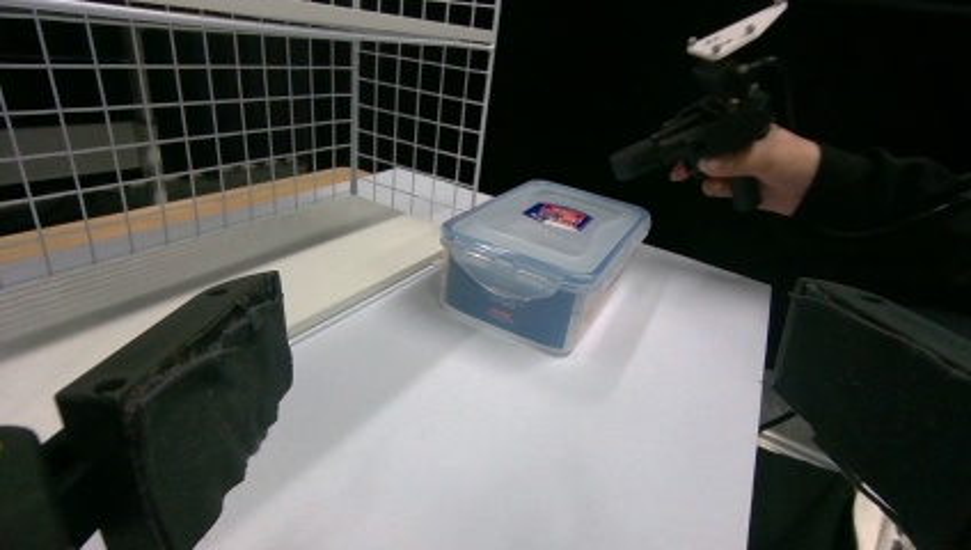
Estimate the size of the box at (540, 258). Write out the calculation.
Physical size: about 12.6 cm
Edges: (447, 221), (608, 286)
Size in the image = sqrt((608 - 447)^2 + (286 - 221)^2) = 174 px
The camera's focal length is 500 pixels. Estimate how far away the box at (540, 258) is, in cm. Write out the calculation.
Depth = focal length * physical size / size in the image = 500 * 12.6 / 174 = 36.2 cm
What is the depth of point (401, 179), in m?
0.663
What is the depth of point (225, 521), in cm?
20.9
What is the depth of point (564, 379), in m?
0.330
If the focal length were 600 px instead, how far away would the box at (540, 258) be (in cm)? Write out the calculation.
Depth = focal length * physical size / size in the image = 600 * 12.6 / 174 = 43.4 cm
